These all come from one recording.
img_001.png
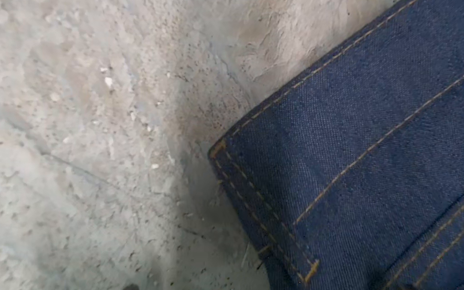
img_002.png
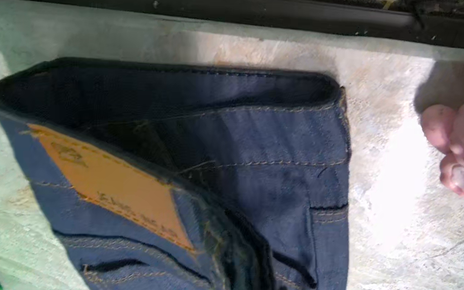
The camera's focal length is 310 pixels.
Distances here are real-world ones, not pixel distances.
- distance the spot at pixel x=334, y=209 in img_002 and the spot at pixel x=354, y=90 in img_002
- 7.2 centimeters
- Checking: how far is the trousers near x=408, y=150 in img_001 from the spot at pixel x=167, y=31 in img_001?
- 10.3 centimeters
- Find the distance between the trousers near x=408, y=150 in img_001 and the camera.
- 11.9 centimeters
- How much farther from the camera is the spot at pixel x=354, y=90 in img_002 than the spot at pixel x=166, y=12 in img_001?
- 4.5 centimeters
